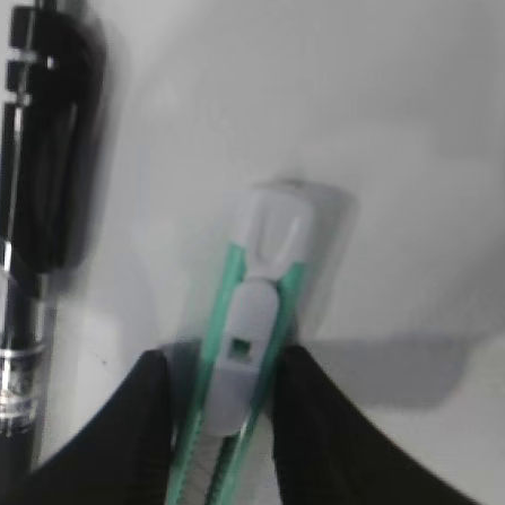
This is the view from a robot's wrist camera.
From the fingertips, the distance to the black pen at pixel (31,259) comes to 45 mm.
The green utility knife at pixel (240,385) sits 16 mm from the gripper's fingertips.
